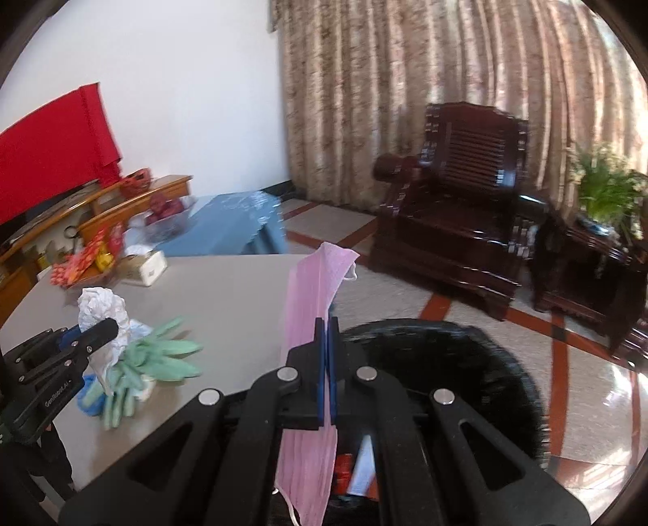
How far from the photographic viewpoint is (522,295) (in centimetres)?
106.6

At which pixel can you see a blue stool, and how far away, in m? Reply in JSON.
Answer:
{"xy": [235, 223], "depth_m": 0.814}

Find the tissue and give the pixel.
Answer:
(101, 308)

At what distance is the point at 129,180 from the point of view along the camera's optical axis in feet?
3.53

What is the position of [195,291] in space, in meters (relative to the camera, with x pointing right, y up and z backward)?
(-0.268, -0.053, -0.463)

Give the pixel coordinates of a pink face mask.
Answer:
(312, 308)

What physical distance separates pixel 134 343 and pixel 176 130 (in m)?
1.91

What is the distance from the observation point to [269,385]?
7.1cm

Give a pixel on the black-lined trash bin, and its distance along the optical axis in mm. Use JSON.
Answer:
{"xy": [465, 364], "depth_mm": 286}

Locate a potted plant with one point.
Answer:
(603, 190)

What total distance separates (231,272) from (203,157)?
5.779 ft

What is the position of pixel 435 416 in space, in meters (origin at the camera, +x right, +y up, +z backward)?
(0.032, -0.044, -0.058)

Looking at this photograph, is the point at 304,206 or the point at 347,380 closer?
the point at 347,380

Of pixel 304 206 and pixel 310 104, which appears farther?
pixel 304 206

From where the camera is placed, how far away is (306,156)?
2.24 m

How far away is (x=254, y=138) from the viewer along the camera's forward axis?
2.10 meters

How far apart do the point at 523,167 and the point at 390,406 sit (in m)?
1.59

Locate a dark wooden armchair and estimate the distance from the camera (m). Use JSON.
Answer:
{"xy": [457, 211], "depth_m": 1.184}

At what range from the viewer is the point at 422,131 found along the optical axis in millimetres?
1507

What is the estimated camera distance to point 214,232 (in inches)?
28.30

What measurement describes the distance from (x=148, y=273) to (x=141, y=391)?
0.33 m

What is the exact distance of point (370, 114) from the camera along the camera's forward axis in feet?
5.49

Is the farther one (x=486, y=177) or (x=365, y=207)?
(x=365, y=207)
